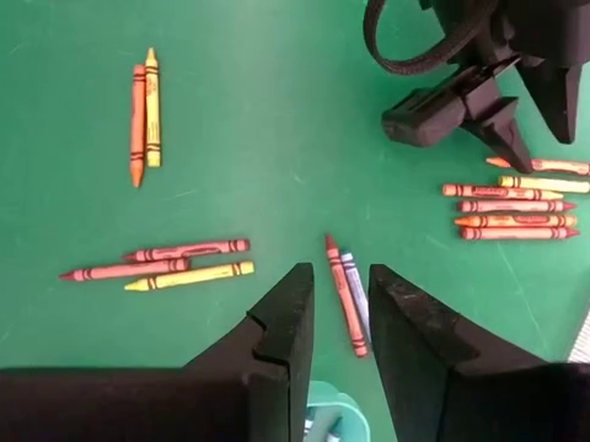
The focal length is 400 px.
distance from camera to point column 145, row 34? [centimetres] 31.3 centimetres
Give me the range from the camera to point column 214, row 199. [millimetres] 300 millimetres
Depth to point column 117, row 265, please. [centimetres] 29.0 centimetres
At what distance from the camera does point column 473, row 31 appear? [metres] 0.223 metres
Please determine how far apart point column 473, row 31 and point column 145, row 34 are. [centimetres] 24.0 centimetres
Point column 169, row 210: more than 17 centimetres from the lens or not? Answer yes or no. Yes
